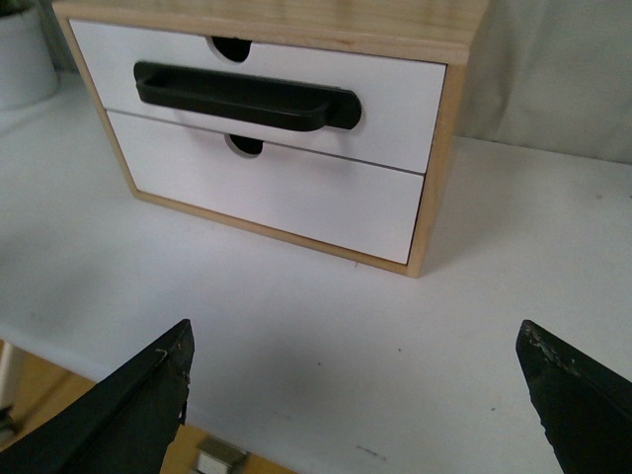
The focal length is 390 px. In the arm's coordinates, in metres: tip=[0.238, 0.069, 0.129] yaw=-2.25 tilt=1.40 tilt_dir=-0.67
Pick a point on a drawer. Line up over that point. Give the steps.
Drawer: at (398, 91)
Going straight down, the gripper lands: below the image
Error right in the image ≈ 0.045 m
Error up in the image ≈ 0.202 m
Image right, in the arm's axes = (cos(yaw), sin(yaw)) = (cos(-2.25), sin(-2.25)) = (-0.628, -0.778)
Image up, in the arm's axes = (-sin(yaw), cos(yaw)) = (0.778, -0.628)
Move = error right * image right + error up * image up = 0.045 * (-0.628, -0.778) + 0.202 * (0.778, -0.628) = (0.129, -0.162) m
Goal = tip + move = (0.238, 0.069) + (0.129, -0.162) = (0.367, -0.093) m
Distance to move = sqrt(0.129^2 + (-0.162)^2) = 0.207 m
Already lined up (within 0.02 m)? 0.207 >= 0.02, so no
